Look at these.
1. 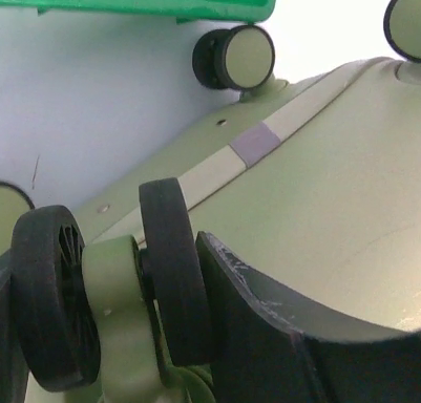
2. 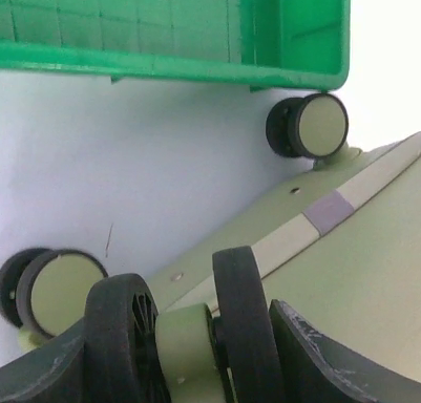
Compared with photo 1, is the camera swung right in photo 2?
no
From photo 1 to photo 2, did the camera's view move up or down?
up
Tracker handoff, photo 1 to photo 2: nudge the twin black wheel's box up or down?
down
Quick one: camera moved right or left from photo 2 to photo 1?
right
